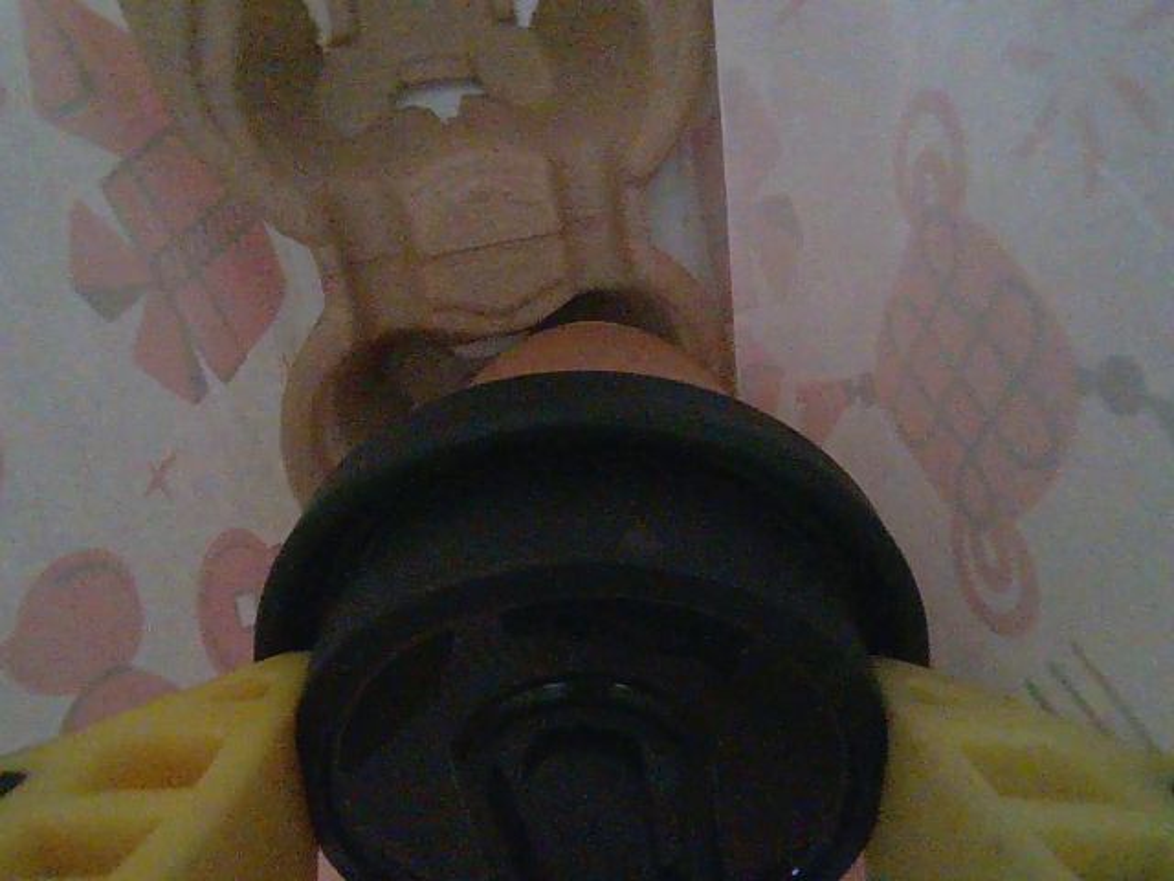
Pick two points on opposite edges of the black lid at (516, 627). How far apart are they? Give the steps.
Physical size: about 8.2 cm
Endpoints: (257, 627), (923, 627)
Apparent size = 923 - 257 = 666 px
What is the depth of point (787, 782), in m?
0.08
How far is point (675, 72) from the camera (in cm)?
14.3
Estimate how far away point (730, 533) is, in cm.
7.2
